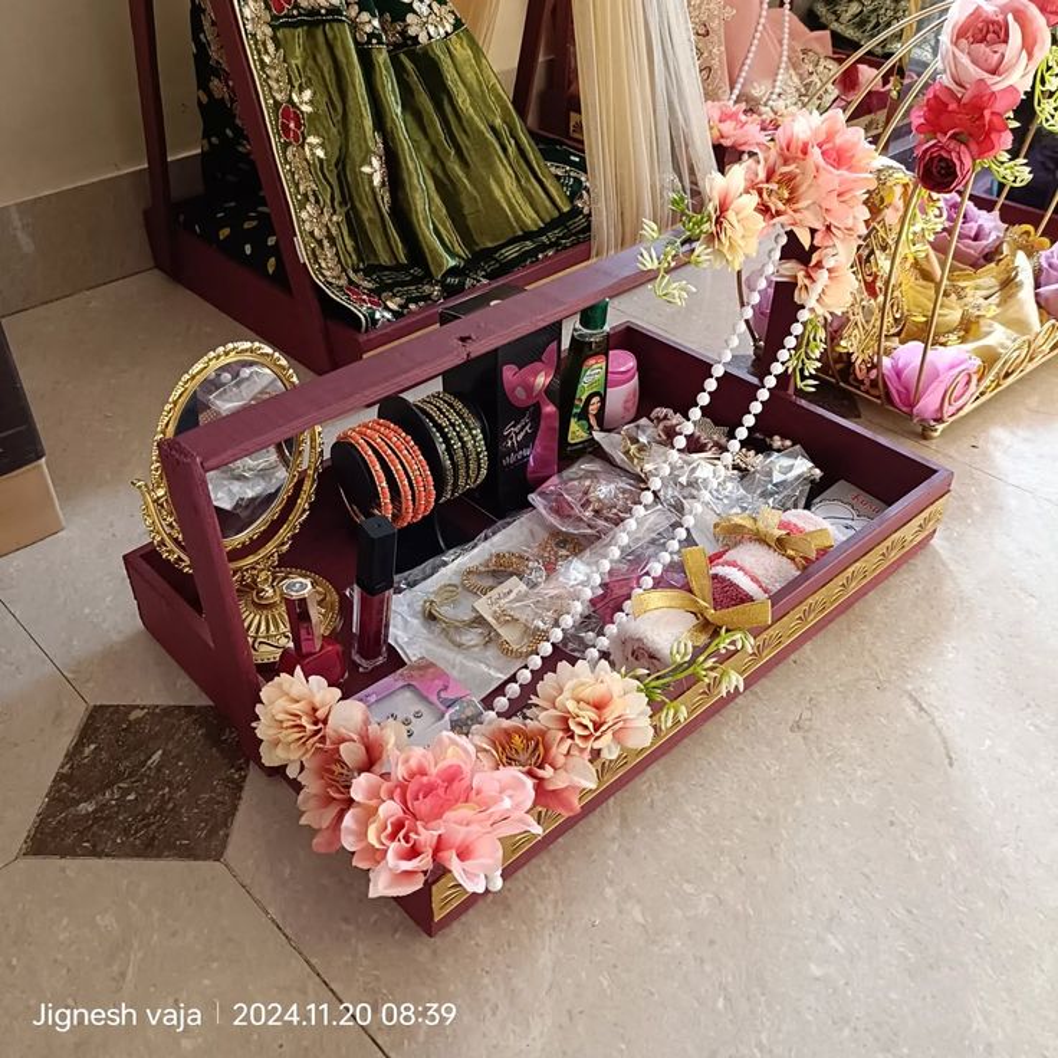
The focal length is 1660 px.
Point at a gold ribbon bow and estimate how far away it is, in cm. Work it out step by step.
Position in the image: (702, 601)
Edge pixels: (634, 595), (771, 620)
Span in the image = sqrt((771 - 634)^2 + (620 - 595)^2) = 139 px
Physical span: about 9.1 cm
Distance = focal length * physical span / span in the image = 1660 * 9.1 / 139 = 108.7 cm
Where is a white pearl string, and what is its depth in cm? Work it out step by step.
Position in the image: (657, 482)
Edge pixels: (502, 715), (821, 270)
Span in the image = sqrt((821 - 502)^2 + (715 - 270)^2) = 548 px
Physical span: about 36.4 cm
Distance = focal length * physical span / span in the image = 1660 * 36.4 / 548 = 110.3 cm
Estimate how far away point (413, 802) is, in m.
0.914
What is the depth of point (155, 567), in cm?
114.6
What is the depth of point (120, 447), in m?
1.387
